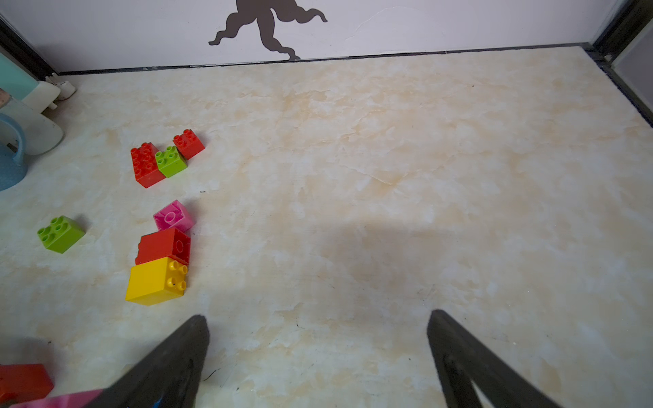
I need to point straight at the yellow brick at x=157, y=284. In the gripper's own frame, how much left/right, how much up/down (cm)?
Move 16.0 cm to the left and 8.5 cm down.
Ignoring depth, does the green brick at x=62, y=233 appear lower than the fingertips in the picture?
No.
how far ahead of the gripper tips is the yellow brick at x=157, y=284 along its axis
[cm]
Approx. 10.2 cm.
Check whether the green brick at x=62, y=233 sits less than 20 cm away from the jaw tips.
no
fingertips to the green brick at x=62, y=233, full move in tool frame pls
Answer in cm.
Measured from the fingertips in the end effector's frame, the green brick at x=62, y=233 lies 32.2 cm to the left, 7.9 cm down and 17.1 cm forward.
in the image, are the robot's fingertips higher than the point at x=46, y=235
No.
